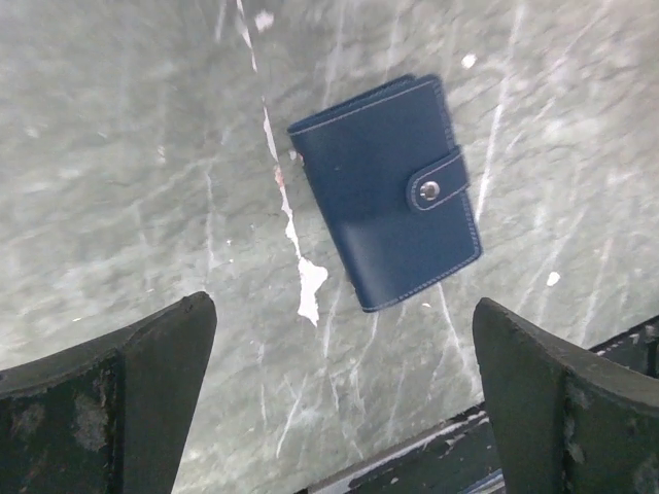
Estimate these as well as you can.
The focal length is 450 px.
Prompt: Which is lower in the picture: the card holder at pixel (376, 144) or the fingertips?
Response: the fingertips

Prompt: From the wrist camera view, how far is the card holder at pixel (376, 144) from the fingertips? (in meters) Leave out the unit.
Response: 0.092

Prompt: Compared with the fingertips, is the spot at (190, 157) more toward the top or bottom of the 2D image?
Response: top

